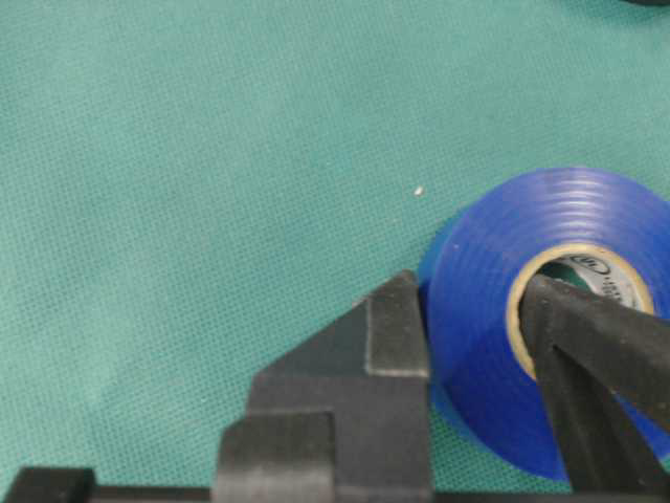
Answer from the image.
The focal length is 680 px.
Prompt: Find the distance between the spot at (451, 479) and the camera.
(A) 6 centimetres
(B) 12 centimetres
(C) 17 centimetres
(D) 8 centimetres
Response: C

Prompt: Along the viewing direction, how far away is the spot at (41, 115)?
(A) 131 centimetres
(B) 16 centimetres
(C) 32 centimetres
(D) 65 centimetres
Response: B

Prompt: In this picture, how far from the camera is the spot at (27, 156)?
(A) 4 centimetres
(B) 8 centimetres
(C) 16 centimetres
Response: C

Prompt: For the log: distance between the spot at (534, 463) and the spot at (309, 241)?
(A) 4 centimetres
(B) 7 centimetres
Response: B

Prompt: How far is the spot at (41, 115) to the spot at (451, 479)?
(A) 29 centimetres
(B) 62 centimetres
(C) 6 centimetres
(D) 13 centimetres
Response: D

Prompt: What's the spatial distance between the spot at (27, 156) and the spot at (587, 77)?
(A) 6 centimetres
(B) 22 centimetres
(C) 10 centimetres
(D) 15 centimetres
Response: D

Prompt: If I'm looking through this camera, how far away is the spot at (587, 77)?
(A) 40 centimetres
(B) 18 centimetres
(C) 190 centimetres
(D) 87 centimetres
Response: B

